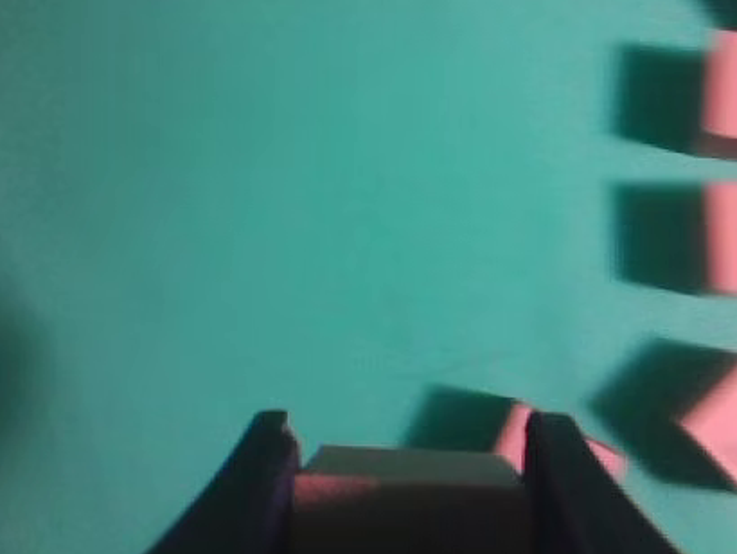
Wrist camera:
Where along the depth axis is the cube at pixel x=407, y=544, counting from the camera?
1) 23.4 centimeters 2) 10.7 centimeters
2)

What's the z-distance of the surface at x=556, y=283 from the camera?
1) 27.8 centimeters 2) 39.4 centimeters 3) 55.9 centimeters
1)

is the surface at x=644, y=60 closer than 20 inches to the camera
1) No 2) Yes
2)

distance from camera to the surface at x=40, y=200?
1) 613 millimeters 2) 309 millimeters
2)

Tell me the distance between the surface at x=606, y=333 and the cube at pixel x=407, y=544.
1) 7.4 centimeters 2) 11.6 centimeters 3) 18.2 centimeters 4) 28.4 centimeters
3)

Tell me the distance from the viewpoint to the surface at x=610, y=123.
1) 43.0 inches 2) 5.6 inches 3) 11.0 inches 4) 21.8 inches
3)

